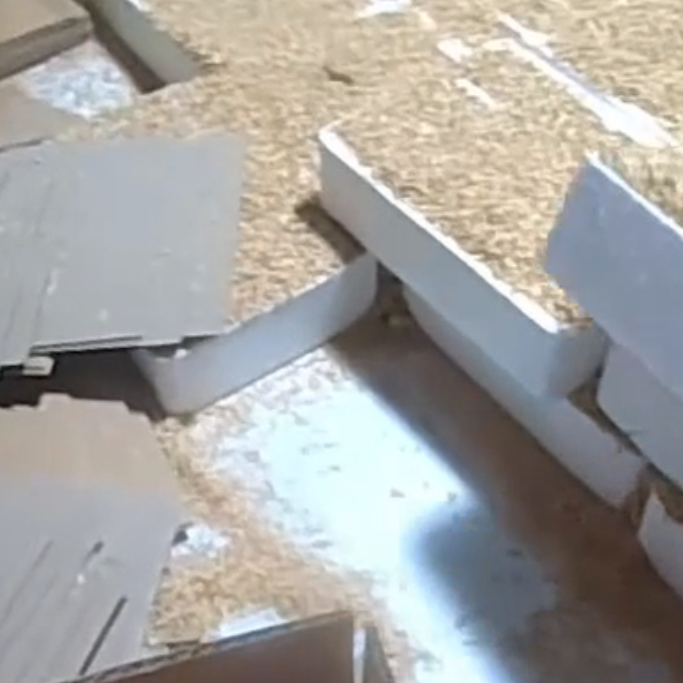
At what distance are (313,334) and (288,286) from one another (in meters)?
0.046

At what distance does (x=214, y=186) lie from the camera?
0.815 metres

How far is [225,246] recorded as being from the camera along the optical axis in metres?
0.791

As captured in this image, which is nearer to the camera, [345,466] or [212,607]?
[212,607]

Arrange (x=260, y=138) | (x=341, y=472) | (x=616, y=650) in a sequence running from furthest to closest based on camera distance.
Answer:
(x=260, y=138)
(x=341, y=472)
(x=616, y=650)

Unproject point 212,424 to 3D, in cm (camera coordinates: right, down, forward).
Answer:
(-9.0, 5.7, 80.4)

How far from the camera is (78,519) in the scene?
2.260ft

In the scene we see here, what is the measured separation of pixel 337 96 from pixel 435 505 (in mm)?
345

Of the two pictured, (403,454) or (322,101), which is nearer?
(403,454)

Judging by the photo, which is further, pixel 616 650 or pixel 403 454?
pixel 403 454

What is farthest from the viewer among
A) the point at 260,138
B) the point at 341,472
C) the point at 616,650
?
the point at 260,138

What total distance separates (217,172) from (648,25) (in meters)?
0.348

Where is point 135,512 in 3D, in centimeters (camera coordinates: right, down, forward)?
(-12.5, 10.3, 70.2)

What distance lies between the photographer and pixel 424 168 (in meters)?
0.757

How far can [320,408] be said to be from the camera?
813mm

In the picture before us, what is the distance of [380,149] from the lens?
769 mm

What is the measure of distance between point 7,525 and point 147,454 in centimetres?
12.0

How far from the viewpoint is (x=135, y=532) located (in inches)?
27.36

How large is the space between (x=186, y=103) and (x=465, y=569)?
42.6 centimetres

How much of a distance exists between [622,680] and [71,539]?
1.094 feet

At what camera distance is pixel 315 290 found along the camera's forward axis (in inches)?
31.24

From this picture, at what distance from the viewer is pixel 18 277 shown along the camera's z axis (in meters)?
0.776

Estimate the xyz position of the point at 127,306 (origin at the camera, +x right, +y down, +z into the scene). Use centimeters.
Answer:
(-14.1, -2.4, 75.8)
